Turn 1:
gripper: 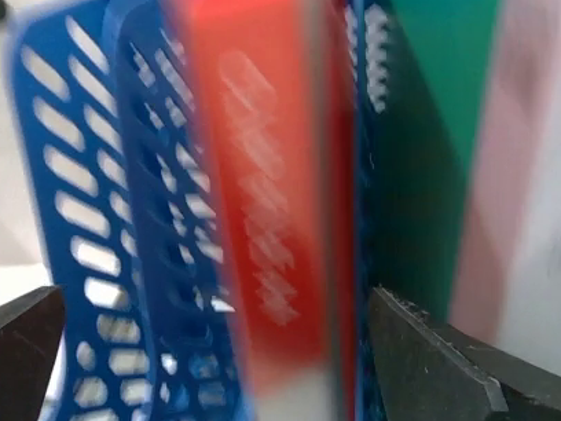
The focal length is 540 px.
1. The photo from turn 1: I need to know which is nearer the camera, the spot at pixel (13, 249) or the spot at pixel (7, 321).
The spot at pixel (7, 321)
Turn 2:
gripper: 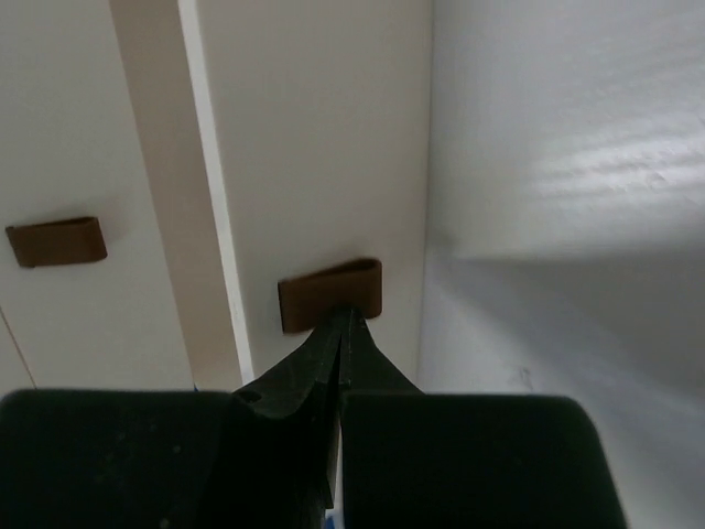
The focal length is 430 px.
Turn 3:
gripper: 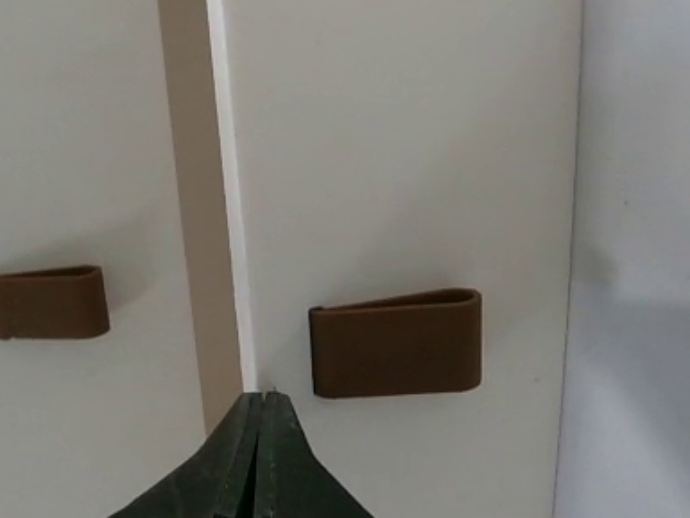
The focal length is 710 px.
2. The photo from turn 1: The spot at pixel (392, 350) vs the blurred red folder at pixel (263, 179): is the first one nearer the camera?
No
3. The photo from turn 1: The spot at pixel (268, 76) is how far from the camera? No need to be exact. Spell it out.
Nine centimetres
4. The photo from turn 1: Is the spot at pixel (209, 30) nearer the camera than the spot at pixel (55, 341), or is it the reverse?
The spot at pixel (209, 30)
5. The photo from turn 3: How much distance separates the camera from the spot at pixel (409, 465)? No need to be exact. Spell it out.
Seventeen centimetres
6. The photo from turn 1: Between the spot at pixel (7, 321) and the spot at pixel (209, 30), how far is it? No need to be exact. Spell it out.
Seven centimetres
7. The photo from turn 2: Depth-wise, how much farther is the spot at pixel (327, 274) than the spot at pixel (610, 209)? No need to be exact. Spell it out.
Four centimetres
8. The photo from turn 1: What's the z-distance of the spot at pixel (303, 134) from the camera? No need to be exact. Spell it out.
Ten centimetres
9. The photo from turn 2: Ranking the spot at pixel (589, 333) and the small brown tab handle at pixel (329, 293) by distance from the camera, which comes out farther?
The small brown tab handle at pixel (329, 293)
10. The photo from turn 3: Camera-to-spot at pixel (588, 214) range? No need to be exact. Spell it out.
Sixteen centimetres
